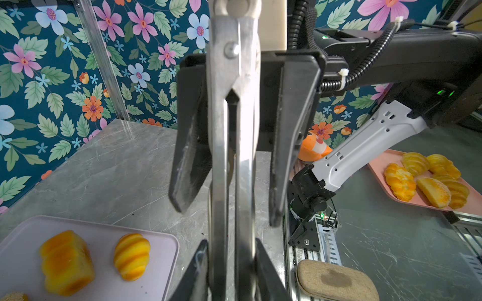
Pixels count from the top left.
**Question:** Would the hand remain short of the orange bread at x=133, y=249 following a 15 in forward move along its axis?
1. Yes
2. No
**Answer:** 2

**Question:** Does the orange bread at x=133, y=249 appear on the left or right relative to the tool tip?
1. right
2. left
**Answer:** 2

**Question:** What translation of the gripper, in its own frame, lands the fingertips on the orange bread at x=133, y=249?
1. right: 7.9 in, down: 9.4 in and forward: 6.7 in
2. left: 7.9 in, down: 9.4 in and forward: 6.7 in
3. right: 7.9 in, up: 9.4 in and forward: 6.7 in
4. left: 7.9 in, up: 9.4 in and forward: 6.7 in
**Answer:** 2

